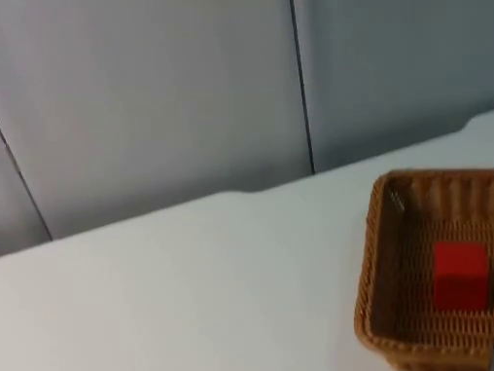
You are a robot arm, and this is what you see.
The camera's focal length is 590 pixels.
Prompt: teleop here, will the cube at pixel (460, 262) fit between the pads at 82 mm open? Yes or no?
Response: yes

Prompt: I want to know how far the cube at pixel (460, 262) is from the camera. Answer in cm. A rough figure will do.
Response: about 61 cm

